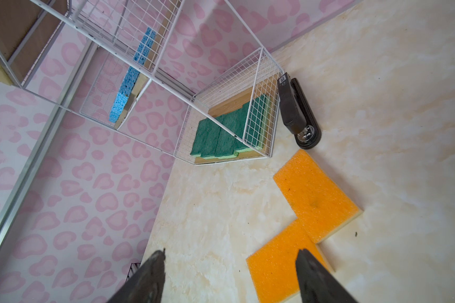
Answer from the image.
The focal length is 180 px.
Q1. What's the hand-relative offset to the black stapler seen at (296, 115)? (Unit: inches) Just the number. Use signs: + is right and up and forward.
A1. [4.1, 0.9, 7.9]

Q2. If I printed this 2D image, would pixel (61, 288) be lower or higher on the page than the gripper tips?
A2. lower

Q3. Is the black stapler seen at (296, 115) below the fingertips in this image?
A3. no

